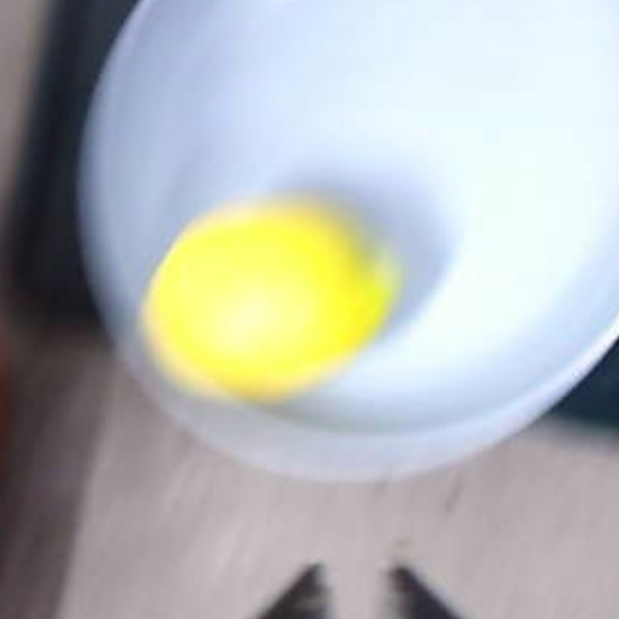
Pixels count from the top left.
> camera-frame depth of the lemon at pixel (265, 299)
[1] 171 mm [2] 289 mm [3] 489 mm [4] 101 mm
[2] 289 mm
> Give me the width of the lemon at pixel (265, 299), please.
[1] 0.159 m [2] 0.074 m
[2] 0.074 m
